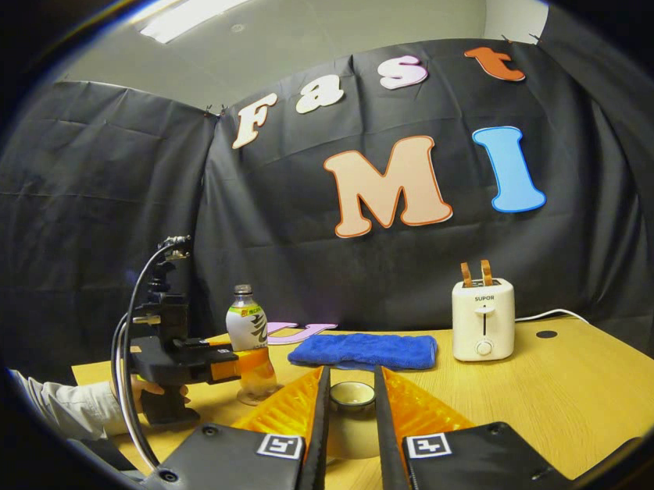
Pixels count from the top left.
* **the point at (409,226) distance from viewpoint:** 703 millimeters
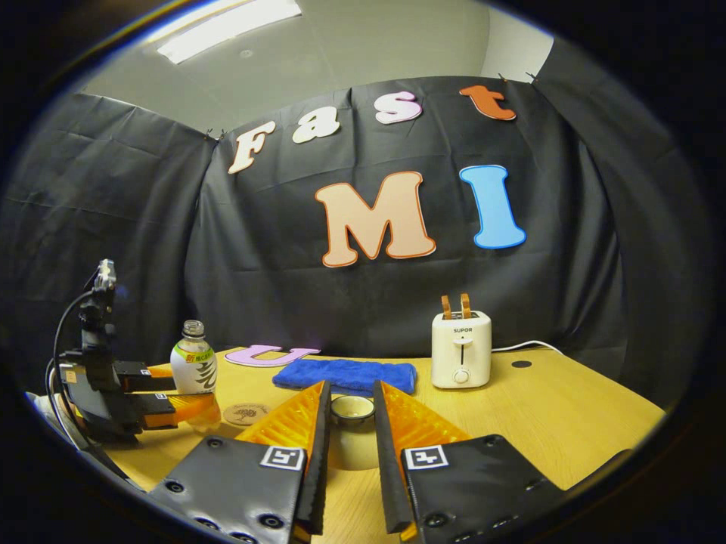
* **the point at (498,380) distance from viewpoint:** 420 millimeters
